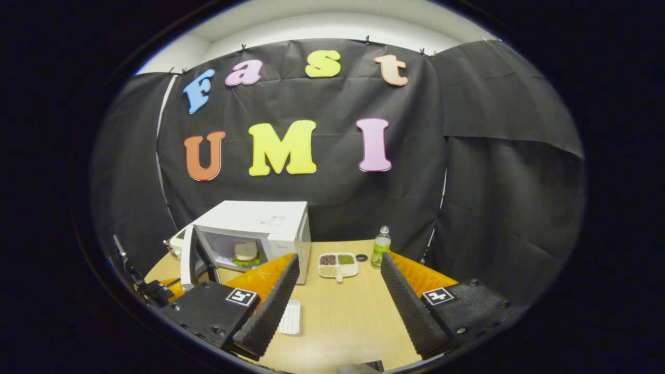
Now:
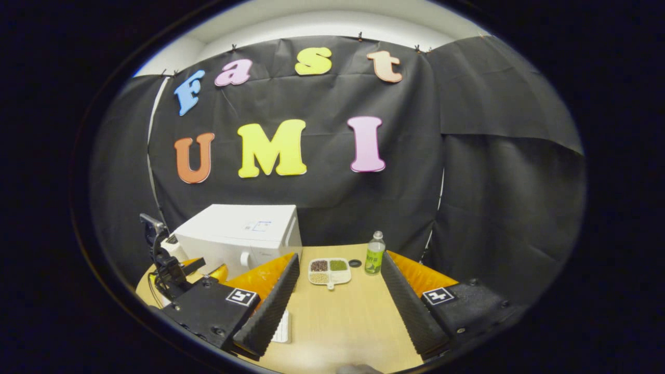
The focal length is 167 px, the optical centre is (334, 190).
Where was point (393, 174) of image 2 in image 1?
[398, 174]
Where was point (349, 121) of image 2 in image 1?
[357, 123]
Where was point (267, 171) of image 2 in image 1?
[277, 170]
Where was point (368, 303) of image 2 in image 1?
[374, 294]
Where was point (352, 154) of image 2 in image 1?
[360, 154]
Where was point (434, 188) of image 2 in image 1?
[436, 188]
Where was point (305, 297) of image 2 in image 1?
[315, 289]
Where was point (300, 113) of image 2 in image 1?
[310, 114]
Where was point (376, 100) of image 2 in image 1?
[384, 103]
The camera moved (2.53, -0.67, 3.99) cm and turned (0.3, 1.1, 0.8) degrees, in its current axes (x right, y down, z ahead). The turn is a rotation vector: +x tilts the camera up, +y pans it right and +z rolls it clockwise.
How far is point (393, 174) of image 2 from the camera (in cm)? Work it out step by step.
In image 1: (398, 174)
Lens distortion: small
With the camera's turn undone = (398, 174) rotated by (-0.3, -1.1, -0.8) degrees = (394, 174)
Parallax in x = 394 - 393 = 1 px, too small to triangulate
Estimated depth ~ 81.6 cm
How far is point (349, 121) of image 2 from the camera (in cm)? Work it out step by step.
In image 1: (357, 123)
Lens distortion: too large to triangulate
Estimated depth ~ 73.8 cm
